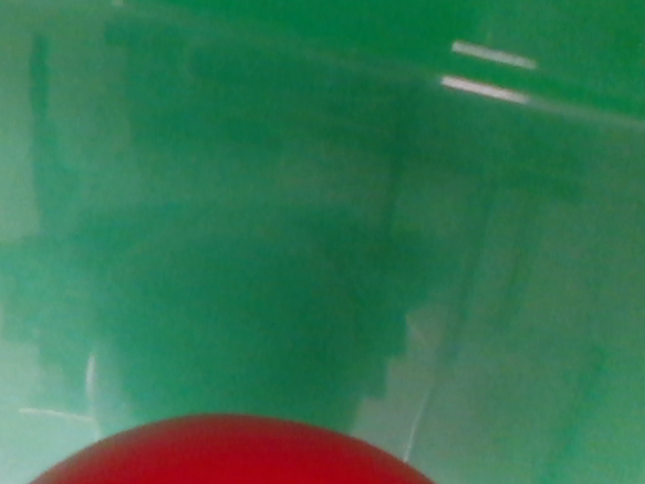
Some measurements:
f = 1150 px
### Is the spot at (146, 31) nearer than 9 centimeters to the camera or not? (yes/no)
No.

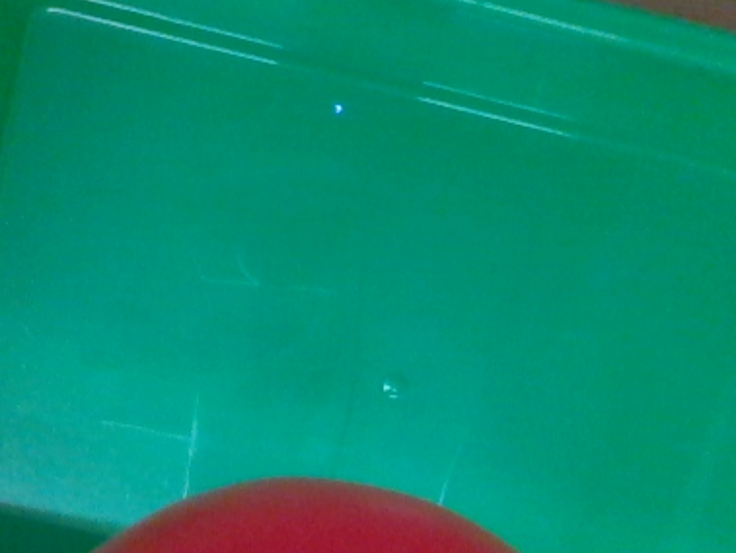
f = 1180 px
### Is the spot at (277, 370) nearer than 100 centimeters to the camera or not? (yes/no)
Yes.

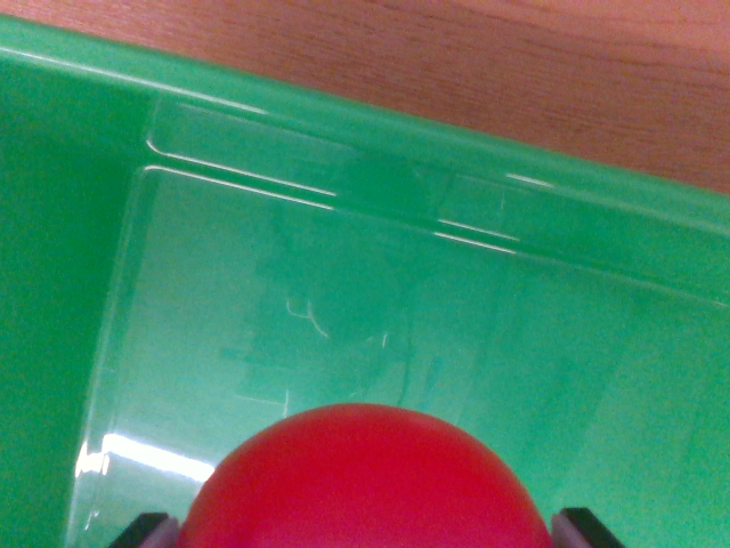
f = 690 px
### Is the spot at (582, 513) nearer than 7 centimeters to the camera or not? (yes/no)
No.

